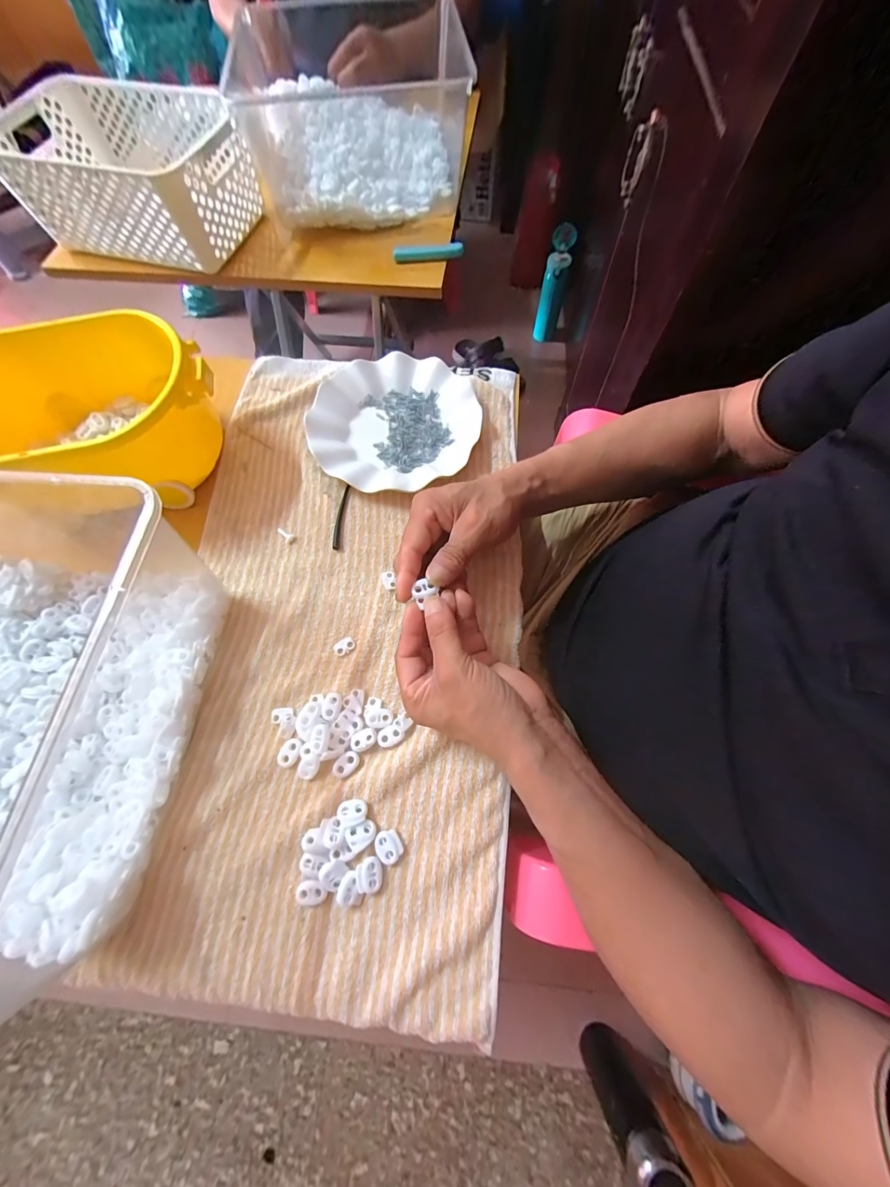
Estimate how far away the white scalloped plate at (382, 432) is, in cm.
42.3
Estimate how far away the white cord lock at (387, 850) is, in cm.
29.0
